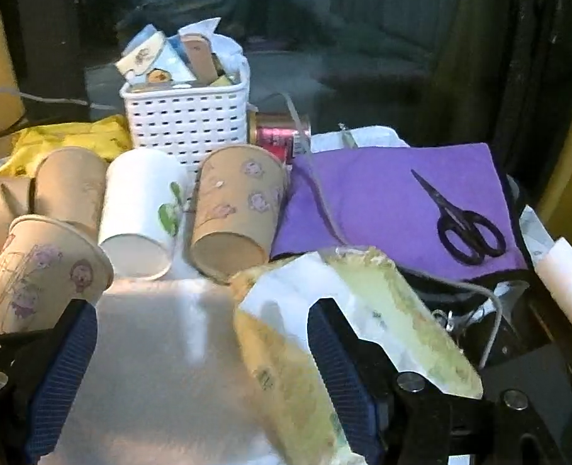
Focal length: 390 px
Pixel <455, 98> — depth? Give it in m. 0.759 m
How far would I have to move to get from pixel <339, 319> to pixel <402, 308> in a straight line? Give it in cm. 10.9 cm
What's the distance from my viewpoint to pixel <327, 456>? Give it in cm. 14.5 cm
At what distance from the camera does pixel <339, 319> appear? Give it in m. 0.107 m
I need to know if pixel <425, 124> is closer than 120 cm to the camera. yes
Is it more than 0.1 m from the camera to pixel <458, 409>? no
